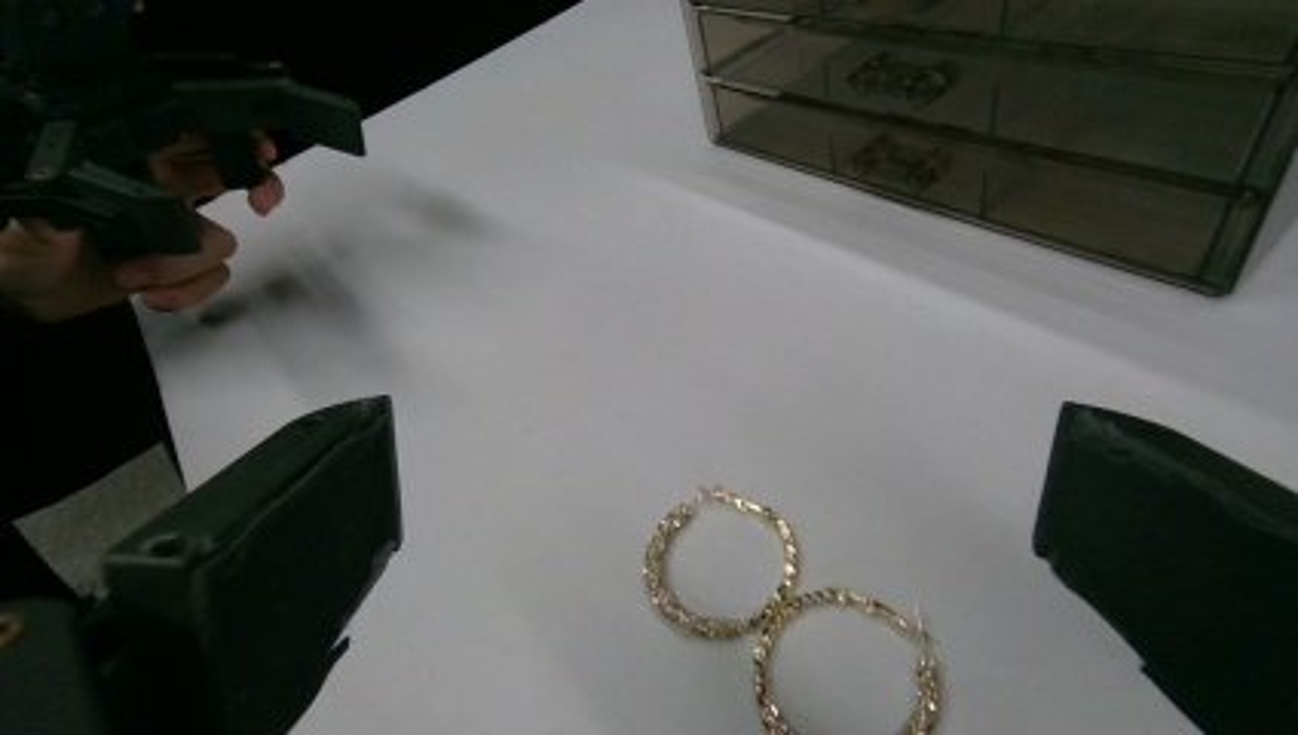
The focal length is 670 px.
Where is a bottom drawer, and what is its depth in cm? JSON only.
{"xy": [1170, 228], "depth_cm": 20.3}
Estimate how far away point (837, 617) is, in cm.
17.0
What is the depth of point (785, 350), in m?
0.239
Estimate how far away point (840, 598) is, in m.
0.172
